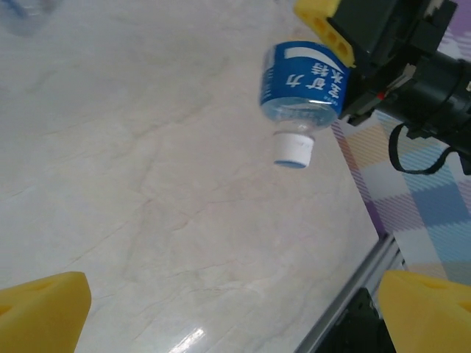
width across the white cap (m) = 0.027
distance camera to the white cap (m) = 0.212
